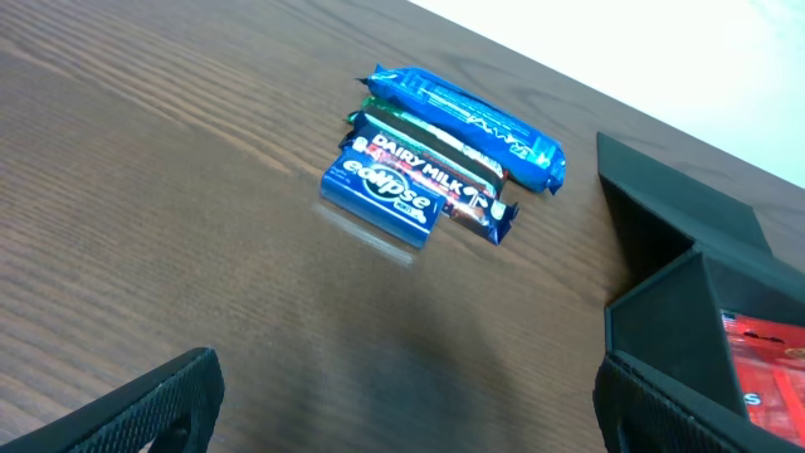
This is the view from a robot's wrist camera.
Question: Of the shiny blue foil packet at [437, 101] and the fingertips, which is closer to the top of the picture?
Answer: the shiny blue foil packet at [437, 101]

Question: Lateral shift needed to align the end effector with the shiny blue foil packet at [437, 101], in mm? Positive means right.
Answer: 25

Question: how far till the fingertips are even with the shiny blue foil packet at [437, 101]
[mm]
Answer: 265

